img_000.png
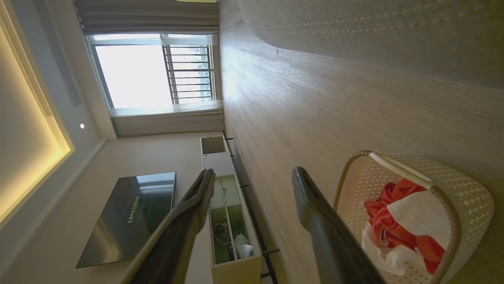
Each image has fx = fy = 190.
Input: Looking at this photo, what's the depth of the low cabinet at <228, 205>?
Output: 1.66 m
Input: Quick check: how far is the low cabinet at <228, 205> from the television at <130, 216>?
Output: 1.00 m
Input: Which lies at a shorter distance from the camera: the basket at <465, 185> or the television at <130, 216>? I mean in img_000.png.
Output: The basket
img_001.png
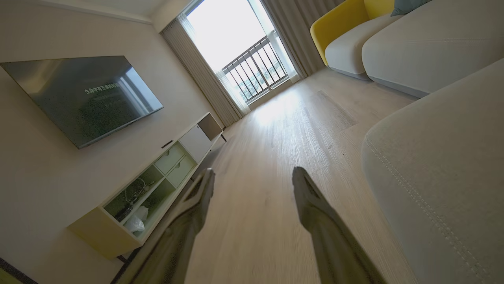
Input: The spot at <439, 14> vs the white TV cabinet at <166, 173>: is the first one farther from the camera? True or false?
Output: False
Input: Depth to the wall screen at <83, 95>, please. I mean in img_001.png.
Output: 1.55 m
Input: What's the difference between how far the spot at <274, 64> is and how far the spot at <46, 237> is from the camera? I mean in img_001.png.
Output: 2.28 m
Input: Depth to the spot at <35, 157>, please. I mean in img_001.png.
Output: 1.15 m
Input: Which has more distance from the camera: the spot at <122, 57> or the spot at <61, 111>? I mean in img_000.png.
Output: The spot at <122, 57>
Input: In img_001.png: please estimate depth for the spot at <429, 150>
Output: 0.30 m
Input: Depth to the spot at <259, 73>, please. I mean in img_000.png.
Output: 1.34 m
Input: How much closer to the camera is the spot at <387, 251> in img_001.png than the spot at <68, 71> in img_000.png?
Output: 2.15 m
